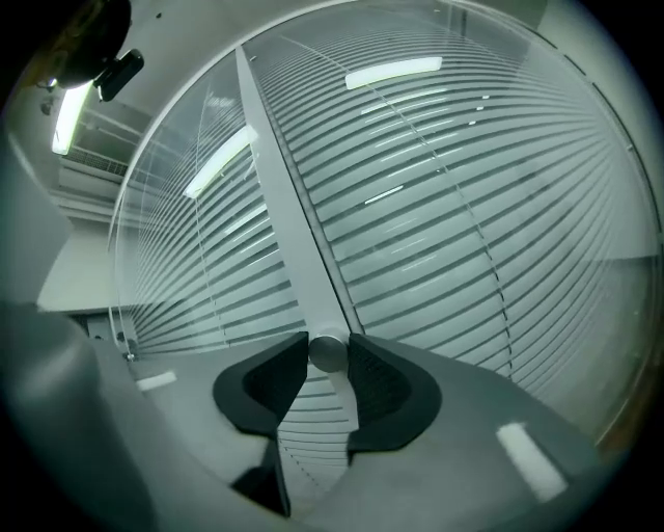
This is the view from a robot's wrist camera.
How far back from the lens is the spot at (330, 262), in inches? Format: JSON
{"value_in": 6.3}

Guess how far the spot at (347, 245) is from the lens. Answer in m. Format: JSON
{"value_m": 0.157}

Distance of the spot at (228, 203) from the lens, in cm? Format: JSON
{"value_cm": 19.7}

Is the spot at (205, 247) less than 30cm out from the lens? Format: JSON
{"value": true}

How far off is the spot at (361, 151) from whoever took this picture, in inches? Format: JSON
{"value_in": 6.1}

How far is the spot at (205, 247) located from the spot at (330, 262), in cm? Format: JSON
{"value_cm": 20.4}

